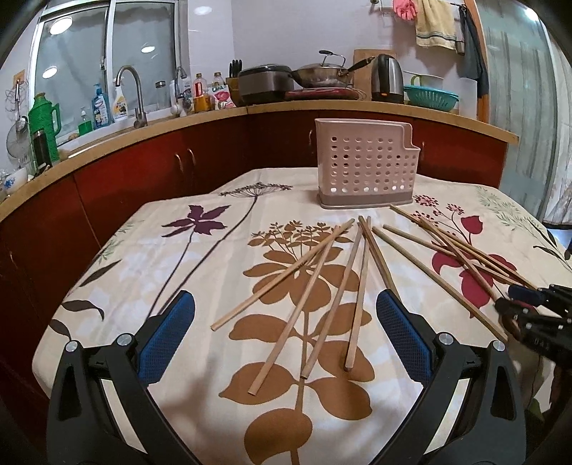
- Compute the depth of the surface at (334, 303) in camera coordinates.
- around 201 millimeters
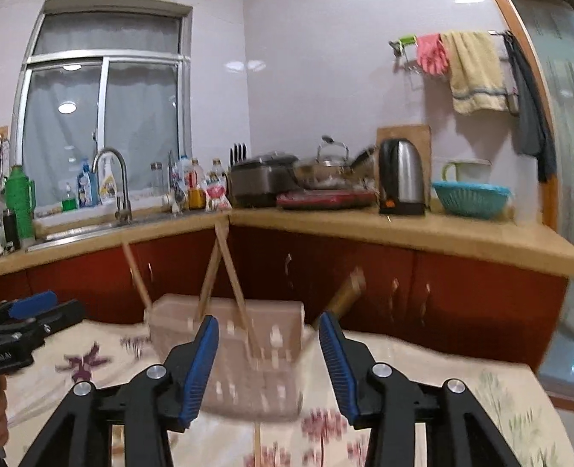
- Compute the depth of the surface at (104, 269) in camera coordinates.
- around 680 millimeters
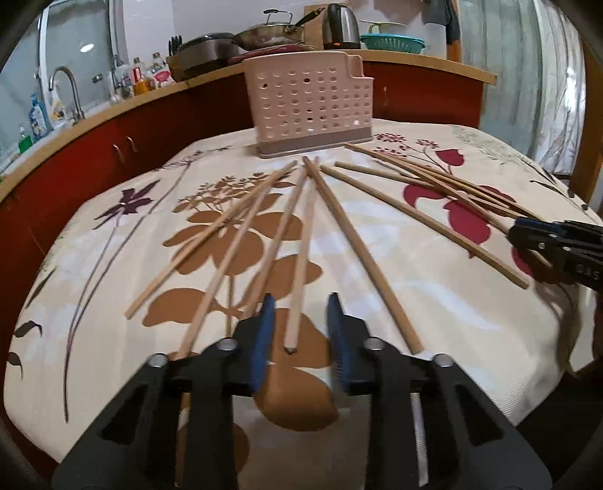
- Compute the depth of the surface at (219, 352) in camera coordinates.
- around 71 millimeters
